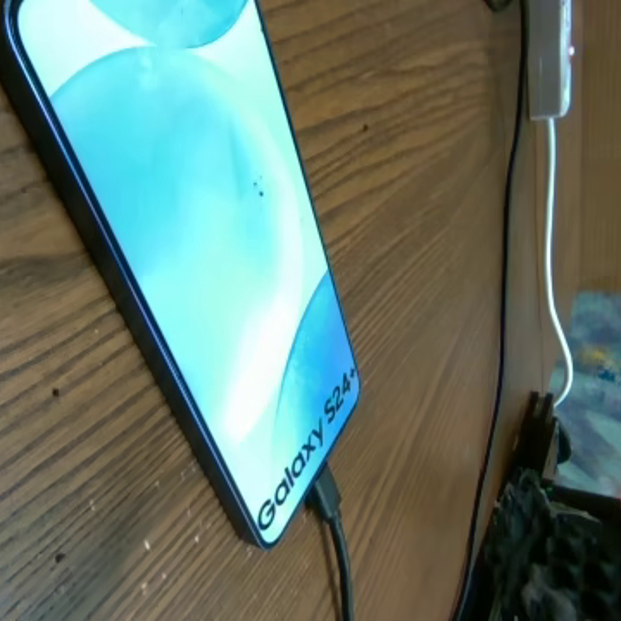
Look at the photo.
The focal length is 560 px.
To point right at the phone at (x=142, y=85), I need to shift 1.9 centimetres to the left and 6.4 centimetres up.
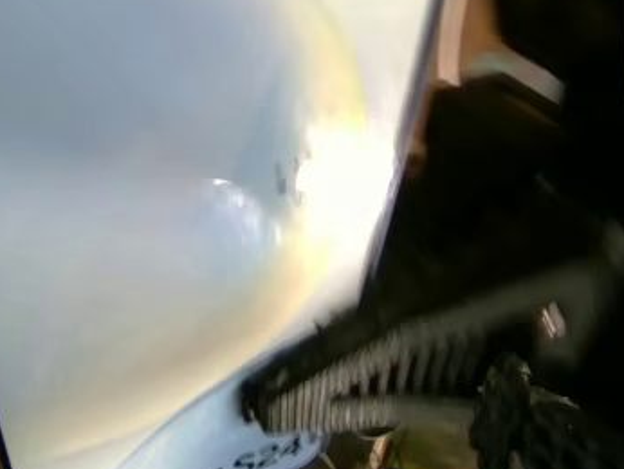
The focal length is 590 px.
To point right at the phone, I need to shift 1.2 centimetres to the left and 5.7 centimetres up.
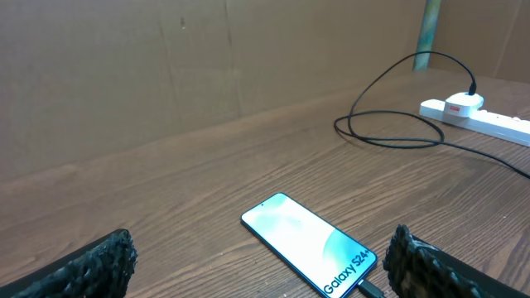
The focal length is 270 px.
To point right at the phone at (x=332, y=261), I need to shift 7.0 centimetres to the right and 15.5 centimetres down.
